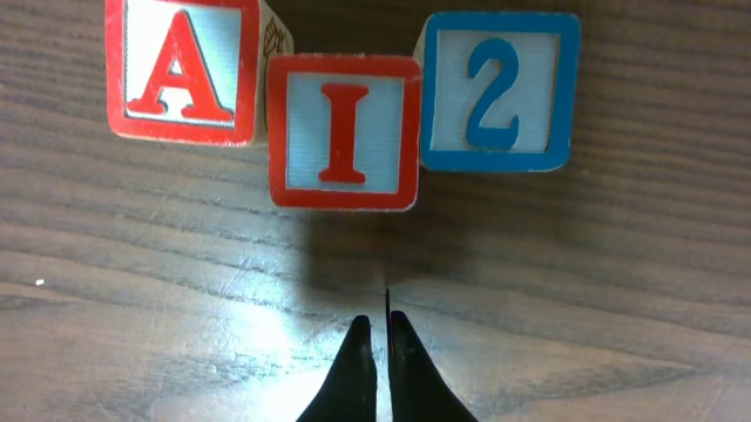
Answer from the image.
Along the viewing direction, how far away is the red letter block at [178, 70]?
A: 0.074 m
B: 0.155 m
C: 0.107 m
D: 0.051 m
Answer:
A
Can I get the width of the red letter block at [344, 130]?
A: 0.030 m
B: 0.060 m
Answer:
A
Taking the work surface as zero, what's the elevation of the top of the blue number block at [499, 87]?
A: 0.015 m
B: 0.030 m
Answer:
B
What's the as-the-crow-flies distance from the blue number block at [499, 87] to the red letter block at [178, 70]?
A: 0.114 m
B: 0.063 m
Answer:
B
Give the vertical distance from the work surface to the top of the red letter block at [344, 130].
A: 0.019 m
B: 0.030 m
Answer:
B
